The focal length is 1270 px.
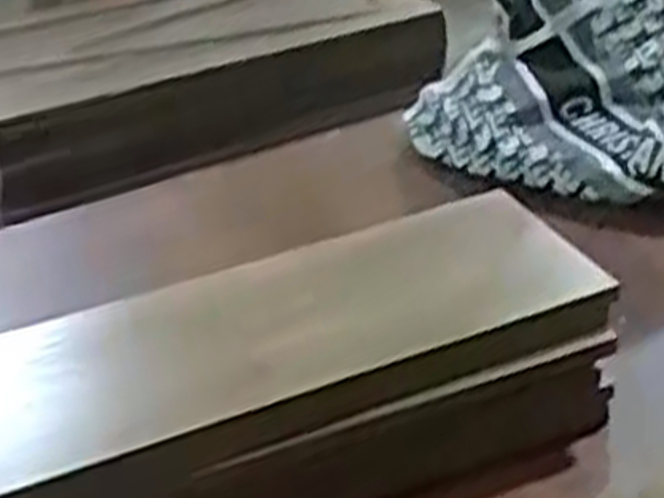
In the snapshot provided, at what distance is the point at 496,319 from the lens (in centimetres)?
66.7

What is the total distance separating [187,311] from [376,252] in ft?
0.377

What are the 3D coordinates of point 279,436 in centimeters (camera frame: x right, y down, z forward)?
(-2.6, 9.4, 64.3)

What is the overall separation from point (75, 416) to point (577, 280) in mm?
266

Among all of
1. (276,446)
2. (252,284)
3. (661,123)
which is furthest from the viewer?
(661,123)

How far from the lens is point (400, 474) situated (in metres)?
0.689

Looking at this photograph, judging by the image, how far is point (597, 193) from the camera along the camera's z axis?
89.3cm

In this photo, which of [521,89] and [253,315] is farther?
[521,89]

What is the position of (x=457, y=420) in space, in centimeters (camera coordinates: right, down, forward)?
(6.8, 9.2, 68.1)

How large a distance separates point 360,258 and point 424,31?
925 mm

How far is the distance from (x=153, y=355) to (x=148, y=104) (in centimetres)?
91.0

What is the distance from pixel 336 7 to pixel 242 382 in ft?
3.254

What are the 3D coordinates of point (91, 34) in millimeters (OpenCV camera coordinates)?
(-290, -261, 1566)

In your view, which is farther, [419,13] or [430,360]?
[419,13]

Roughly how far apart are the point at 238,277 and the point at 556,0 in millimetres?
364

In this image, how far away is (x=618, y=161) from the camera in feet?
2.922

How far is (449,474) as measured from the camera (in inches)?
27.59

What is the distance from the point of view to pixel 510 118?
3.028ft

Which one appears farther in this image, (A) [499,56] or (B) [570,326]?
(A) [499,56]

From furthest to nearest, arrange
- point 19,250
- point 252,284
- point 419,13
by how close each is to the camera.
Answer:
point 419,13 → point 19,250 → point 252,284

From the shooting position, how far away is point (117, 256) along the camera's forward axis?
41.75 inches

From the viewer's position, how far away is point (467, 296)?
2.206ft

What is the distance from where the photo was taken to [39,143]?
1.505 meters
